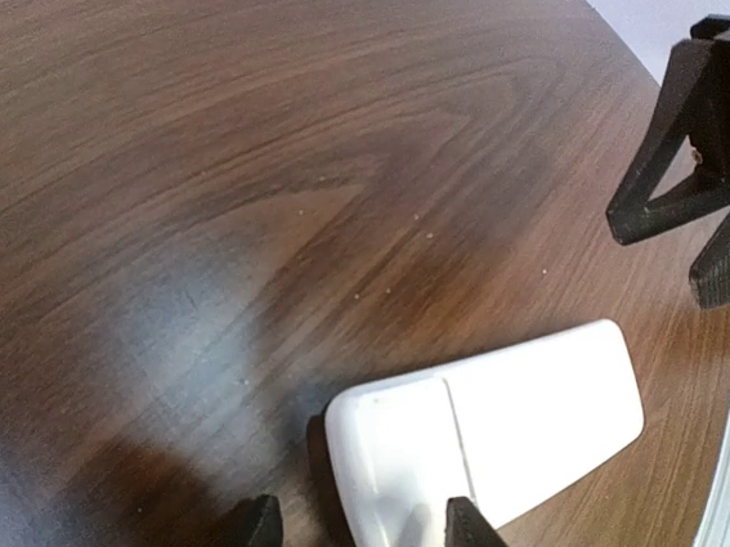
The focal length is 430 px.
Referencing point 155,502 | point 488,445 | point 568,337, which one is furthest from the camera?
point 568,337

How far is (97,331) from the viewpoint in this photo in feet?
0.33

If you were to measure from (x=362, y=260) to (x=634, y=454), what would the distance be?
160mm

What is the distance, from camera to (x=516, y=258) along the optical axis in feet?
0.57

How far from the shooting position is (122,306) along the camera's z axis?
0.349ft

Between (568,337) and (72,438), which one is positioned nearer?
(72,438)

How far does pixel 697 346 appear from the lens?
228mm

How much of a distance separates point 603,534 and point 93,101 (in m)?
0.26

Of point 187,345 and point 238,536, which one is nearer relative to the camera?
point 238,536

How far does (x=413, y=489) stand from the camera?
0.10 metres

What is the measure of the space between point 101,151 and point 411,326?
118mm

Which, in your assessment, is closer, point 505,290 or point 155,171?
point 155,171

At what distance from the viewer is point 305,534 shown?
0.341ft

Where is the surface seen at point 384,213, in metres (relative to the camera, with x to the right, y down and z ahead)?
(0.007, -0.022, 0.154)

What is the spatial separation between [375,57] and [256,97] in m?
0.07

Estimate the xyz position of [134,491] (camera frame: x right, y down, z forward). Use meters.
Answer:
(-0.059, 0.055, 0.090)

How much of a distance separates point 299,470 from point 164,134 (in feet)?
0.37

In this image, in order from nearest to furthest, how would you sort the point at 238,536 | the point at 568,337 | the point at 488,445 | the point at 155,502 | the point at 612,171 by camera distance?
the point at 238,536
the point at 155,502
the point at 488,445
the point at 568,337
the point at 612,171

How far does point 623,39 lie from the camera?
427 millimetres

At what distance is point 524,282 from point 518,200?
0.138 feet

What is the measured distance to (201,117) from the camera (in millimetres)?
138

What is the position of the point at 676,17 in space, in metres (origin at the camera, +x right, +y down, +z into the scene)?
(0.385, -0.321, 0.378)

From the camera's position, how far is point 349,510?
0.10 meters
